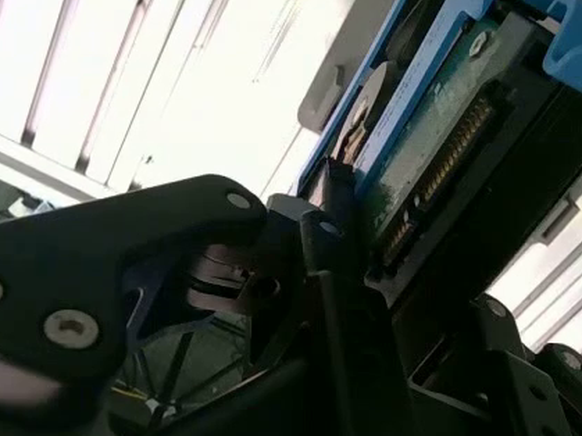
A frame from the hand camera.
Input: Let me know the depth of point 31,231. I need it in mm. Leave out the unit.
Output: 82
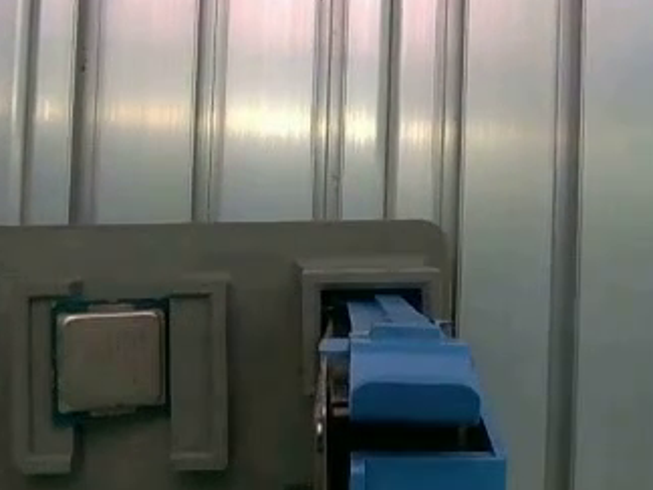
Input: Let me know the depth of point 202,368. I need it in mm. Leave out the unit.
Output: 249
